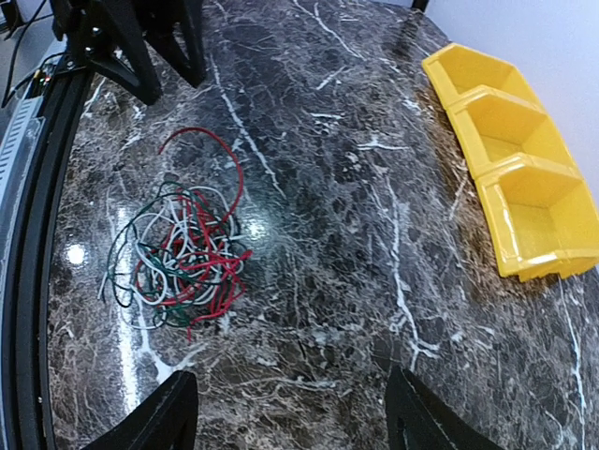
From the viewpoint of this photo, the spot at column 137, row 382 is 21.8 cm away.
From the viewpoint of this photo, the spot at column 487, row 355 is 26.3 cm away.
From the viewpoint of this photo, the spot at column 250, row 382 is 23.3 cm away.
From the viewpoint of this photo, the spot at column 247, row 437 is 21.1 cm away.
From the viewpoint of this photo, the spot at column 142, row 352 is 23.0 cm away.
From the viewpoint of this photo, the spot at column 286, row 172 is 33.4 cm away.
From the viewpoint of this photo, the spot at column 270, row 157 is 34.0 cm away.
